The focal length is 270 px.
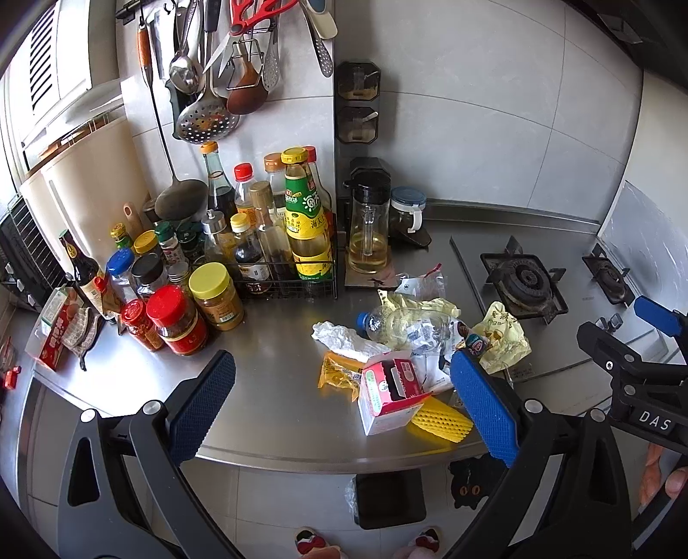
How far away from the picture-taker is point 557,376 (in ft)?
1.146

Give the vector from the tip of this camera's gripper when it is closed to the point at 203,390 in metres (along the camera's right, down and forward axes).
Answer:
(-0.051, 0.006, -0.050)

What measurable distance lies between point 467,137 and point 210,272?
0.636m

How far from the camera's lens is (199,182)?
448 mm

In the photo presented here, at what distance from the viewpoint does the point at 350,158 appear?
1.918 feet

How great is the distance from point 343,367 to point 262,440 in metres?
0.163

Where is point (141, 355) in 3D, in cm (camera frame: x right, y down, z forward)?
(-39.4, 15.3, 38.6)

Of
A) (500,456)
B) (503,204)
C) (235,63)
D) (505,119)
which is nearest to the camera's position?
(500,456)

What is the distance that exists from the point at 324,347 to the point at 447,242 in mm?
404

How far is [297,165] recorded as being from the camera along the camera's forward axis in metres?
0.326

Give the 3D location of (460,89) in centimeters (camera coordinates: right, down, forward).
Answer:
(26.5, -42.7, 44.8)

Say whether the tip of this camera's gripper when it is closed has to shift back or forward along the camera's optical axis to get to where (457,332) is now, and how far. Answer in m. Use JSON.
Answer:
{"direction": "forward", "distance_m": 0.206}

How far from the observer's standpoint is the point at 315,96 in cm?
37.6

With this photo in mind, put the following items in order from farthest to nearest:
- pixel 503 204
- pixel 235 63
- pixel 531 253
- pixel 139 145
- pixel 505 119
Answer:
1. pixel 503 204
2. pixel 531 253
3. pixel 505 119
4. pixel 139 145
5. pixel 235 63

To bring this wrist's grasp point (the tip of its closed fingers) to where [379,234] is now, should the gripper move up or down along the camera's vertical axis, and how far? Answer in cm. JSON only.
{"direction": "up", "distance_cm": 11.2}

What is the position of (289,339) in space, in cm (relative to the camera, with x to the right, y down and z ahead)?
(-9.3, 10.5, 43.3)

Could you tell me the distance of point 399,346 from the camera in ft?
1.307

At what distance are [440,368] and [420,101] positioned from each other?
54.0 cm

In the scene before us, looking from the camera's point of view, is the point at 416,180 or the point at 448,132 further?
the point at 416,180

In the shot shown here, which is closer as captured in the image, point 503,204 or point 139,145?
point 139,145

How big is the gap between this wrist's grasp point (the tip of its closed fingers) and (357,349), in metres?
0.245

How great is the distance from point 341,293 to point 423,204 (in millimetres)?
277

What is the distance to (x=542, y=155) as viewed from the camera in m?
0.537

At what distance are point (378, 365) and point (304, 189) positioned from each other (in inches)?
9.71

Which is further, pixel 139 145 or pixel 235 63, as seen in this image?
pixel 139 145

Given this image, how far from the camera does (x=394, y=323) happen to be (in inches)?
16.67

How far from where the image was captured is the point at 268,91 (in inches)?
13.54
